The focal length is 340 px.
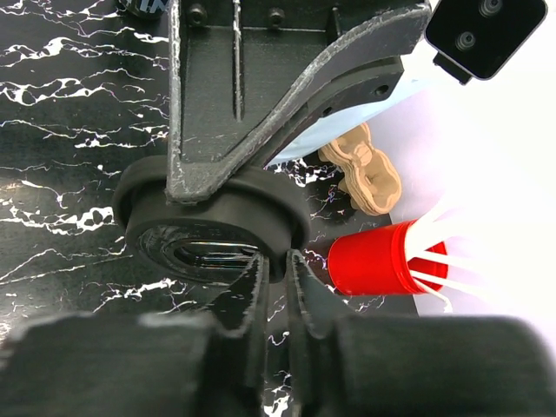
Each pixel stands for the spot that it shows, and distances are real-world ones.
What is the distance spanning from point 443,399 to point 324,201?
57.7 centimetres

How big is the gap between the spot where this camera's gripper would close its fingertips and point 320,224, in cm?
44.0

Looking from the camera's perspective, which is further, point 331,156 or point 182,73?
point 331,156

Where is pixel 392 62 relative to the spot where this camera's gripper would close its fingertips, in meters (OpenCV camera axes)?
(0.053, -0.089, 0.007)

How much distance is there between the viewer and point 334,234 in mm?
599

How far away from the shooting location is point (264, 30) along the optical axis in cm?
13.0

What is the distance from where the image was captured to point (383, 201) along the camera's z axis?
600 millimetres

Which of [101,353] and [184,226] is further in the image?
[184,226]

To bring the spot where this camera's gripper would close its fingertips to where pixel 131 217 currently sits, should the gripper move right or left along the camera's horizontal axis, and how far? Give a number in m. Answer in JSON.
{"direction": "left", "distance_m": 0.055}

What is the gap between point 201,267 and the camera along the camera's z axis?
6.30 inches

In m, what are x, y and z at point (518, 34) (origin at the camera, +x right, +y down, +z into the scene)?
(0.104, -0.078, 0.147)

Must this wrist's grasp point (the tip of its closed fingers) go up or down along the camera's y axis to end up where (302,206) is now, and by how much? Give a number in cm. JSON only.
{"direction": "up", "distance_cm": 2.2}

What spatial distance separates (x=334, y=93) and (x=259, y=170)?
2.08 inches

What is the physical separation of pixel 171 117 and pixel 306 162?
0.493 meters

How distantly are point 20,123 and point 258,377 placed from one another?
432 millimetres

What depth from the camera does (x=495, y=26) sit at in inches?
5.96

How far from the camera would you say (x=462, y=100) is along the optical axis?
0.543 meters

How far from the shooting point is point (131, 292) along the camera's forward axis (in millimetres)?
401

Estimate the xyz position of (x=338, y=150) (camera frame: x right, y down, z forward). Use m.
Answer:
(0.093, -0.100, 0.554)

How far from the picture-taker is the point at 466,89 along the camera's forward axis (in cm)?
53.4

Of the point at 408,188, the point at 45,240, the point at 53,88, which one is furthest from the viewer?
the point at 408,188

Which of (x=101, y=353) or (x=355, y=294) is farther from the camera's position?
(x=355, y=294)

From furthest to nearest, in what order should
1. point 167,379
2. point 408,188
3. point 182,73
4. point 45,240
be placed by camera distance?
point 408,188 > point 45,240 > point 182,73 > point 167,379

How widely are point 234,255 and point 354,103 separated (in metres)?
0.092

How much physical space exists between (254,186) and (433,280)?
44.5cm

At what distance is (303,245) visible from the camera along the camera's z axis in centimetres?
14.8

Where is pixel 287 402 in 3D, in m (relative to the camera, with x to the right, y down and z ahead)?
(0.009, 0.271, 0.480)
